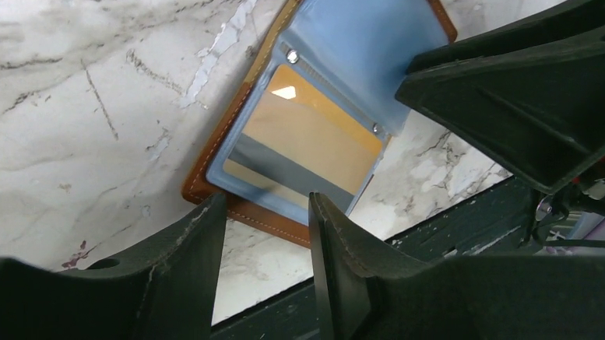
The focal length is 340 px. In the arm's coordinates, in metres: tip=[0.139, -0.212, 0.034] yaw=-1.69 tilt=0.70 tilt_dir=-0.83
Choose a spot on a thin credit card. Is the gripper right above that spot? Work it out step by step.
Thin credit card: at (305, 151)
Where the gripper would land: (256, 188)
Offset right in the image ≈ 0.026 m
Offset up in the image ≈ 0.014 m
Image right, in the arm's axes = (cos(yaw), sin(yaw)) = (cos(-1.69), sin(-1.69)) = (-0.119, -0.993)
Image up, in the arm's axes = (-sin(yaw), cos(yaw)) = (0.993, -0.119)
Move = offset right × image right + offset up × image up = 0.026 × (-0.119, -0.993) + 0.014 × (0.993, -0.119) = (0.011, -0.027) m
Goal = tip + move = (0.139, -0.212) + (0.011, -0.027) = (0.150, -0.239) m
Distance to move = √(0.011² + (-0.027)²) = 0.029 m
Lined up (within 0.02 m)? 0.029 ≥ 0.02, so no
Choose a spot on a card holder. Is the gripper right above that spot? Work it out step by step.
Card holder: at (312, 120)
Where the gripper would land: (256, 188)
Offset right in the image ≈ 0.031 m
Offset up in the image ≈ 0.029 m
Image right, in the arm's axes = (cos(yaw), sin(yaw)) = (cos(-1.69), sin(-1.69)) = (-0.119, -0.993)
Image up, in the arm's axes = (-sin(yaw), cos(yaw)) = (0.993, -0.119)
Move = offset right × image right + offset up × image up = 0.031 × (-0.119, -0.993) + 0.029 × (0.993, -0.119) = (0.025, -0.034) m
Goal = tip + move = (0.139, -0.212) + (0.025, -0.034) = (0.164, -0.246) m
Distance to move = √(0.025² + (-0.034)²) = 0.042 m
Lined up (within 0.02 m)? 0.042 ≥ 0.02, so no
